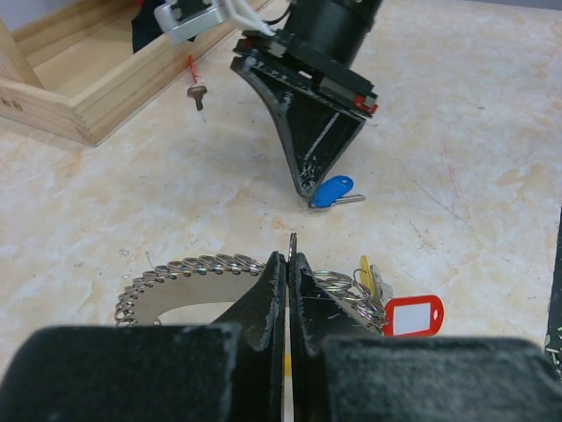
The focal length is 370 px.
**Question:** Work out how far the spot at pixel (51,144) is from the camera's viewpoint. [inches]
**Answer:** 16.6 inches or so.

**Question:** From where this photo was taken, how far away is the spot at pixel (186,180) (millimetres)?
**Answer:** Looks like 364 millimetres.

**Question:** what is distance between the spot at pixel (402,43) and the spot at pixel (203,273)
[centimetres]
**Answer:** 46.4 centimetres or so.

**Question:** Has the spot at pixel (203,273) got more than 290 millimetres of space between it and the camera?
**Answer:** Nope

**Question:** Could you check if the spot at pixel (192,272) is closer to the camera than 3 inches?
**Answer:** Nope

